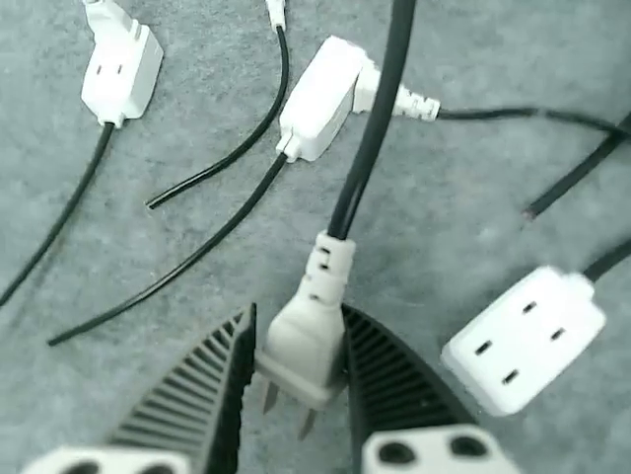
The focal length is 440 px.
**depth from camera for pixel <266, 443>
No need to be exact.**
It's about 7 inches away.

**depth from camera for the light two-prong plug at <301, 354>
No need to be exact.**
It's about 4 inches away.

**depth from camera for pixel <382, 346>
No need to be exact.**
It's about 4 inches away.

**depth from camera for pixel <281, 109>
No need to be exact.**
It's about 9 inches away.

